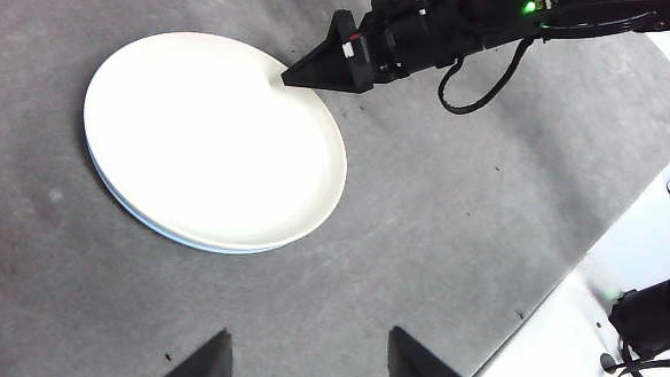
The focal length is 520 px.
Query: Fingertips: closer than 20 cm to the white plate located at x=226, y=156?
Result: no
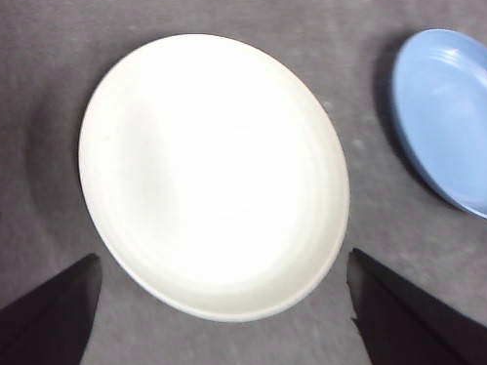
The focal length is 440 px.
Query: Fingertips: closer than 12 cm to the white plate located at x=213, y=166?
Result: no
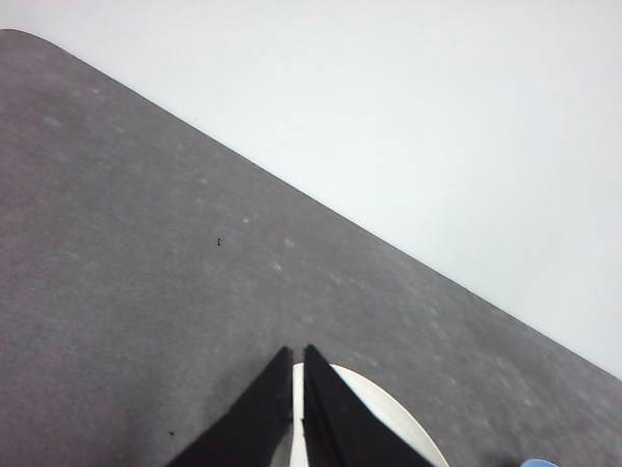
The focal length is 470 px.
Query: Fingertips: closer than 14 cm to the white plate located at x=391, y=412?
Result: no
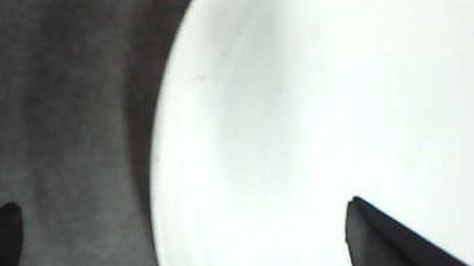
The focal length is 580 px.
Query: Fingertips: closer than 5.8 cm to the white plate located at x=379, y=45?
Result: no
